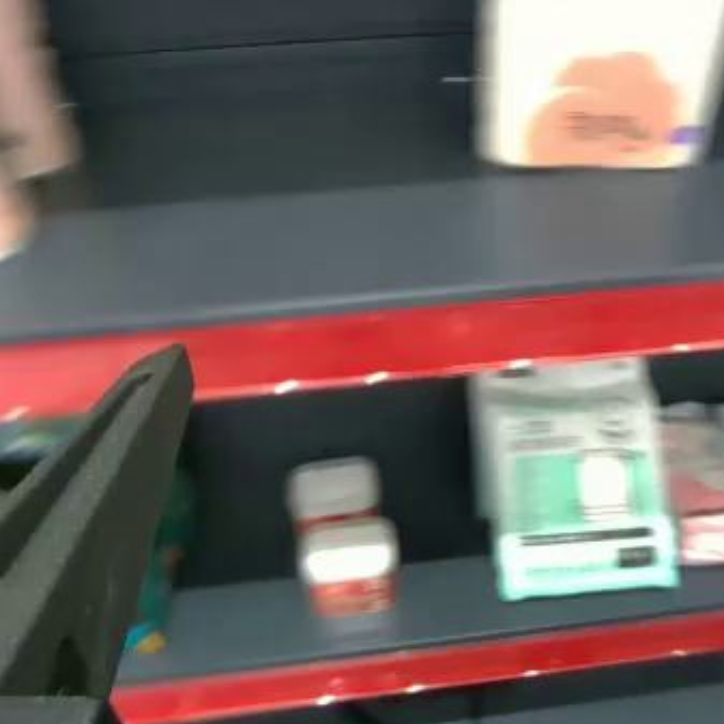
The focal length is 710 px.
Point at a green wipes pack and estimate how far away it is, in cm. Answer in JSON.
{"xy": [572, 482], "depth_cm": 68.7}
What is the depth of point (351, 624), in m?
0.675
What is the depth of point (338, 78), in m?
0.594
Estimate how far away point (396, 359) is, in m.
0.376
